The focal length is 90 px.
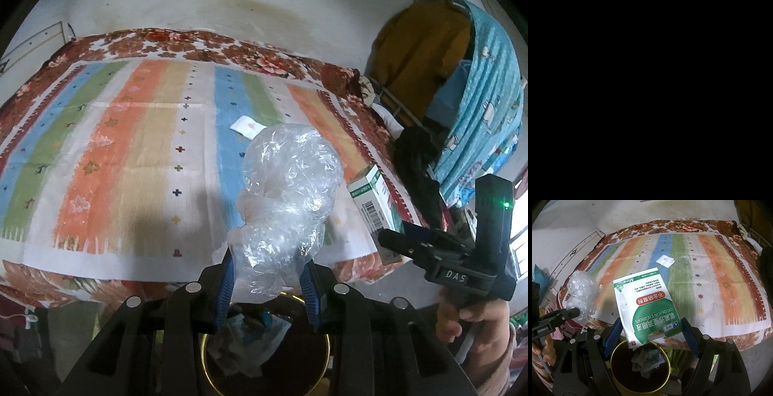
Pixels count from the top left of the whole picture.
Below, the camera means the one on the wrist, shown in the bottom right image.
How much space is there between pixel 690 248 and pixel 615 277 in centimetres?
51.1

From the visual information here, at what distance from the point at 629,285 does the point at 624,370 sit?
441 mm

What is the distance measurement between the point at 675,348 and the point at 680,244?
0.621 metres

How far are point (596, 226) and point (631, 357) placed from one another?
1830mm

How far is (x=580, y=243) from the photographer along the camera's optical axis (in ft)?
2.890

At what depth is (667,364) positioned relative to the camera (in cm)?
25.2

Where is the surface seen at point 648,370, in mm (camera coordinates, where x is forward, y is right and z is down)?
(346, -12, 372)

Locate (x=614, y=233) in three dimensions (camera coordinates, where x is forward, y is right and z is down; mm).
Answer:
(1120, -583, -970)

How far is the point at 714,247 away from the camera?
0.481 m

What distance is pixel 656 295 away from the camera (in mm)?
118

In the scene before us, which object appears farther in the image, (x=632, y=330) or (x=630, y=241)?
(x=630, y=241)

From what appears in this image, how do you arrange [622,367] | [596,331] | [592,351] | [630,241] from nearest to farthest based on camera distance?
[592,351] < [622,367] < [630,241] < [596,331]

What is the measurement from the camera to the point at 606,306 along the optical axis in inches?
15.12

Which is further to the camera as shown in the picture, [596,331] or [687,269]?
[596,331]

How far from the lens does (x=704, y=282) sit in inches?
13.52

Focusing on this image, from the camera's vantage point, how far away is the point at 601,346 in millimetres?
65

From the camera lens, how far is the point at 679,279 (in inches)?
15.05
